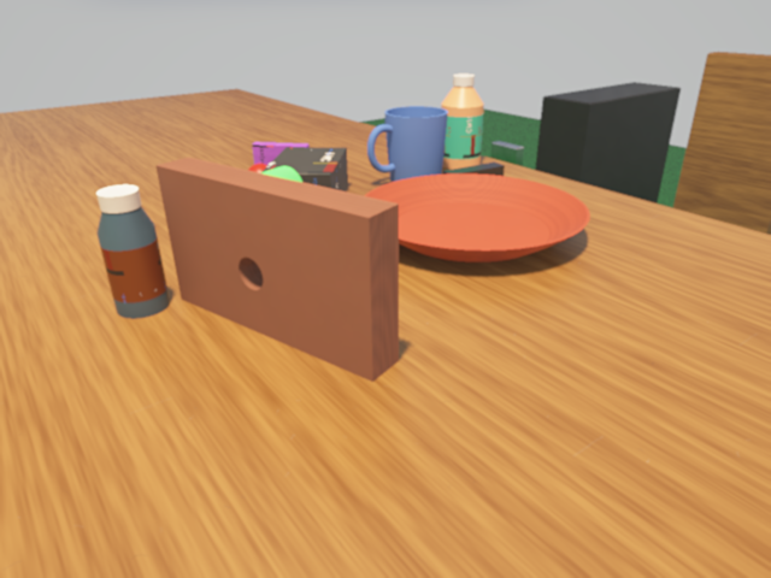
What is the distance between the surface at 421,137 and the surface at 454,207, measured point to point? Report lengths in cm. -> 12.2
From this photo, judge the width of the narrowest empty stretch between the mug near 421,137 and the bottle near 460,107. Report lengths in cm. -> 3.2
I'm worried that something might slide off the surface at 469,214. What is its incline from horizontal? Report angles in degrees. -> 0
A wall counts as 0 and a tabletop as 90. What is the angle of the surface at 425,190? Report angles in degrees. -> 54
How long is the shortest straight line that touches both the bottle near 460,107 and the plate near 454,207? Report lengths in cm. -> 13.1
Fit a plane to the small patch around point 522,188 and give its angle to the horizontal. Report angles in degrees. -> 39
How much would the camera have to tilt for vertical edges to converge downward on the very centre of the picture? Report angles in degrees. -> 63
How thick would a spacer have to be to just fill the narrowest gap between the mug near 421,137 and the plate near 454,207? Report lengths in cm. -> 5.2
